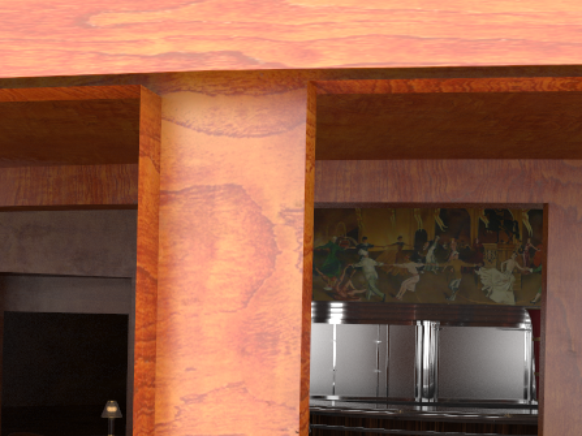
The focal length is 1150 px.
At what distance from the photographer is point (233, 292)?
3019mm

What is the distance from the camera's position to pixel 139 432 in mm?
2920

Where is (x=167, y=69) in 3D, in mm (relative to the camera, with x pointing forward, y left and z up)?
(2883, 304, 362)

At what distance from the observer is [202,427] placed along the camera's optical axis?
3.00 meters

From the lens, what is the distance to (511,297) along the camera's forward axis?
14809 millimetres

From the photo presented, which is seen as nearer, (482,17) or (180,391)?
(482,17)

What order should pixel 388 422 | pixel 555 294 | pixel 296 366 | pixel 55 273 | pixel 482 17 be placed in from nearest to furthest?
pixel 482 17 < pixel 296 366 < pixel 555 294 < pixel 388 422 < pixel 55 273

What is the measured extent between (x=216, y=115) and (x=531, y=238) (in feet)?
40.2

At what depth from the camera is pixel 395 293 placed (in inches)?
581

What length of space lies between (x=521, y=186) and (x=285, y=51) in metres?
2.76

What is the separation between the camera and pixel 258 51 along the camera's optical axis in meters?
2.84

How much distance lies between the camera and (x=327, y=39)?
111 inches

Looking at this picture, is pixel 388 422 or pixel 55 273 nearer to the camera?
pixel 388 422

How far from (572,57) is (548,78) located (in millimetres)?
91

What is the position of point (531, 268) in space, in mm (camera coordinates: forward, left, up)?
(14849, -3086, -655)

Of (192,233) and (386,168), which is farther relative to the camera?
(386,168)

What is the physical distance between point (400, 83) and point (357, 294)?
11933 millimetres

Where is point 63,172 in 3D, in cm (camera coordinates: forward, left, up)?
(591, 116, 23)

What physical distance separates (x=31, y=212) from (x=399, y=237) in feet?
15.1

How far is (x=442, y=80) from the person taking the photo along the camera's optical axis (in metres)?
2.83

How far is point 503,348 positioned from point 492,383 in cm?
48

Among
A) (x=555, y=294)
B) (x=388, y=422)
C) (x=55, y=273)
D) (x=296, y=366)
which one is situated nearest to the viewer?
(x=296, y=366)

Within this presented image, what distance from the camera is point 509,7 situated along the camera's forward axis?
109 inches
